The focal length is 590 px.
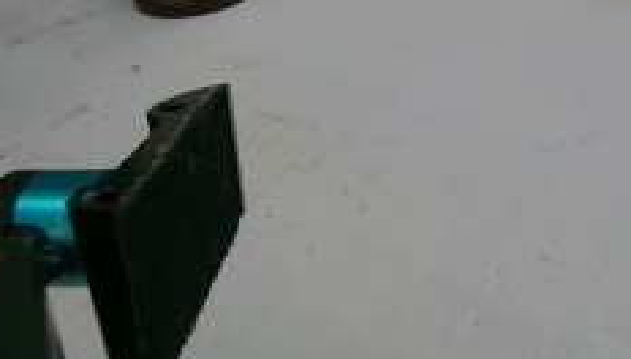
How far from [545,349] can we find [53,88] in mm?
350

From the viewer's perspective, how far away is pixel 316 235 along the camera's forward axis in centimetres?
26.9

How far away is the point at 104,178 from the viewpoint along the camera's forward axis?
8.3 centimetres

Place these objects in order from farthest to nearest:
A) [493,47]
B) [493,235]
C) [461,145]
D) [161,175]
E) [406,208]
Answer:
[493,47], [461,145], [406,208], [493,235], [161,175]

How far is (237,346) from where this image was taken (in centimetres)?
23.2

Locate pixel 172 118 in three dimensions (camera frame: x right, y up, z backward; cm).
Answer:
(-2.2, 1.0, -9.6)

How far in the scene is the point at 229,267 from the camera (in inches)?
10.37

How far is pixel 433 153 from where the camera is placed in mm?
298

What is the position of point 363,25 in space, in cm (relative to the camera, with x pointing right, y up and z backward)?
(3.5, 11.0, -41.9)

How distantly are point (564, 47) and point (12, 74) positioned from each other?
376 mm

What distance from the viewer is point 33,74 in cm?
43.5

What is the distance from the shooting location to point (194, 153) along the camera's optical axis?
9.4 cm

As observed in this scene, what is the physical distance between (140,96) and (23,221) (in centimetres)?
31.9

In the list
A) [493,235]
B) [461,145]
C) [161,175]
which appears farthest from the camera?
[461,145]

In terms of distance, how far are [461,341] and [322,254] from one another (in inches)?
2.86

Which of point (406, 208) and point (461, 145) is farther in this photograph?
point (461, 145)

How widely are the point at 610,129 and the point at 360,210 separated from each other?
13.8 cm

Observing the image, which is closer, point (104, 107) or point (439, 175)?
point (439, 175)

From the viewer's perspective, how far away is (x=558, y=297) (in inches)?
8.67

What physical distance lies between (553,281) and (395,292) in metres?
0.063

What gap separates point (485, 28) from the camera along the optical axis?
1.281 ft

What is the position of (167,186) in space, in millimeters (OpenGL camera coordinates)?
(-20, -1, -85)

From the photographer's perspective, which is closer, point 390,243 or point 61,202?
point 61,202
